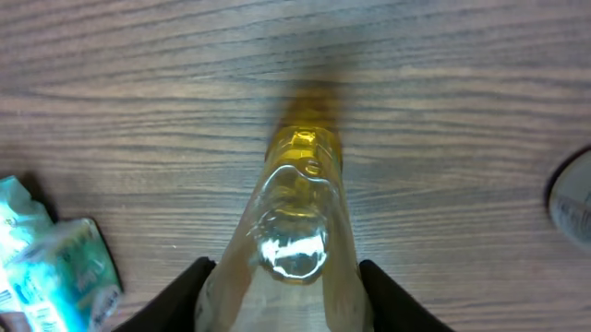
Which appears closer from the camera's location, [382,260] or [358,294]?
[358,294]

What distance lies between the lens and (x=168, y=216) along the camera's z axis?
0.209m

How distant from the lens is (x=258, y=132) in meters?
0.182

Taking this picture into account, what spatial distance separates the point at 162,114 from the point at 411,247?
18.4 cm

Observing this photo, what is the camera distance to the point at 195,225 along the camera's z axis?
210 mm

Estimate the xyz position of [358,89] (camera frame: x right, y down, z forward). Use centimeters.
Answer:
(3.7, -4.2, 16.8)

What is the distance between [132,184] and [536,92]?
25.0cm

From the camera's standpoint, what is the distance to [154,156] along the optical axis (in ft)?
0.633

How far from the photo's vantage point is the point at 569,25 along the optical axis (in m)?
0.149

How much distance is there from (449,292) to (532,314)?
0.064 meters

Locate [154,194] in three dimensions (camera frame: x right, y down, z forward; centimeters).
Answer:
(-9.4, 2.0, 20.3)

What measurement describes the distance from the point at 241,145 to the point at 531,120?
168 millimetres

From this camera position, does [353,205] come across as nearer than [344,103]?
No

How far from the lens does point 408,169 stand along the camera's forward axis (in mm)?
183

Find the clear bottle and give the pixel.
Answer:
(295, 212)

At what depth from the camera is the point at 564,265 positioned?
0.199 meters

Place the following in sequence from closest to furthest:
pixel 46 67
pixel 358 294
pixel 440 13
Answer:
pixel 358 294, pixel 440 13, pixel 46 67

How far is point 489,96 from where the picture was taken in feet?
0.537
